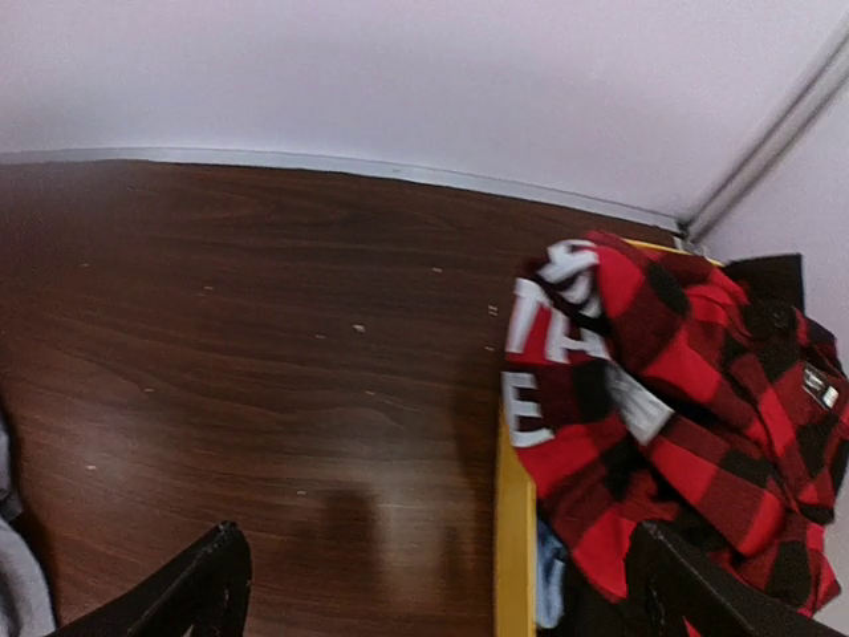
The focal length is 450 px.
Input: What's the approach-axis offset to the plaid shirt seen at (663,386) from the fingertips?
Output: Roughly 108 mm.
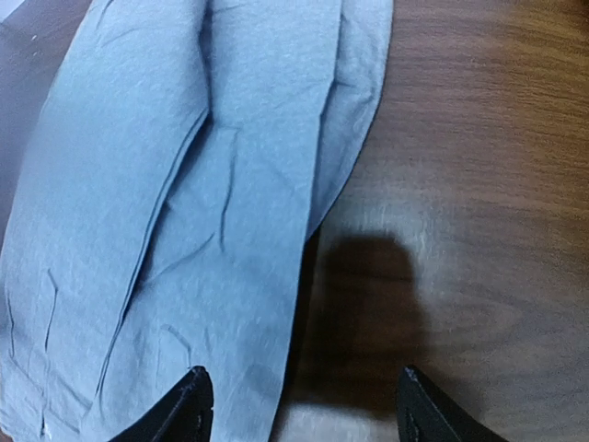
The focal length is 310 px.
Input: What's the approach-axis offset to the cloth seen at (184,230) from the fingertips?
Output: Roughly 57 mm.
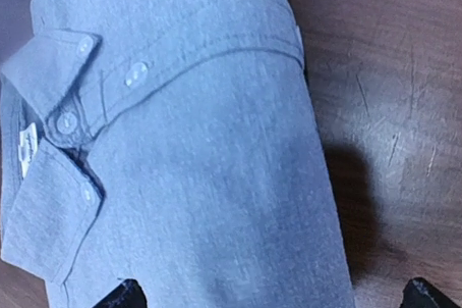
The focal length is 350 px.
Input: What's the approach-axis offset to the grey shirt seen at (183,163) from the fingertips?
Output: Roughly 42 mm.
